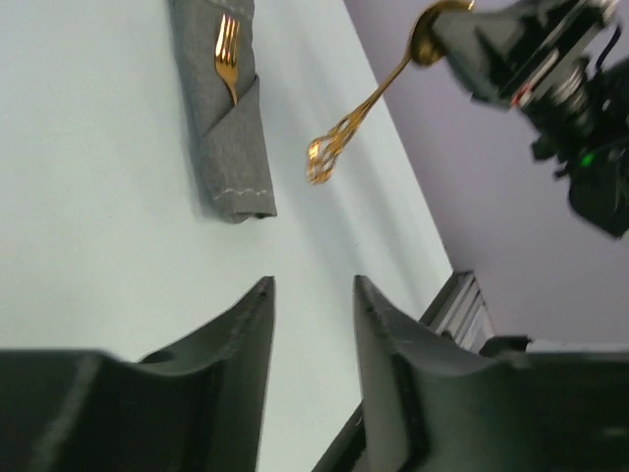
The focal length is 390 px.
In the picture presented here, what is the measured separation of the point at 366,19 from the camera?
2.528ft

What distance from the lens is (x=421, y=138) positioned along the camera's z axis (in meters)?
0.792

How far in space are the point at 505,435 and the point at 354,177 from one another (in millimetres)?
551

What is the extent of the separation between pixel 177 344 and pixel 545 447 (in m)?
0.072

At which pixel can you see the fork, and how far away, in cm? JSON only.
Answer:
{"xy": [228, 59], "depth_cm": 41.1}

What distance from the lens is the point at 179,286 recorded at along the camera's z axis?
325 millimetres

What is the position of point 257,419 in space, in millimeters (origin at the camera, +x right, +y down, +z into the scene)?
(-17, 52, 106)

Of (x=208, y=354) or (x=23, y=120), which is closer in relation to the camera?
(x=208, y=354)

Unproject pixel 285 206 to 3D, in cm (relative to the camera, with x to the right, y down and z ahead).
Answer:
(-4.0, -3.3, 45.2)

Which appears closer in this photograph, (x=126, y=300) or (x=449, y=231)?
(x=126, y=300)

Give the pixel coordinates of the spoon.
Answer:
(378, 94)

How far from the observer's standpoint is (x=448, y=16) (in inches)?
10.68

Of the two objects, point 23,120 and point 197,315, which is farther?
point 197,315

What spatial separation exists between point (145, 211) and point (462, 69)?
0.923ft

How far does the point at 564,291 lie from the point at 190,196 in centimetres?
72.9

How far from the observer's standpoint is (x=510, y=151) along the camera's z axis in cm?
71.4

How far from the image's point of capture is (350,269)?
514 mm

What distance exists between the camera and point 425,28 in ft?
0.913

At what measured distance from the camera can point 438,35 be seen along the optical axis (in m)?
0.277
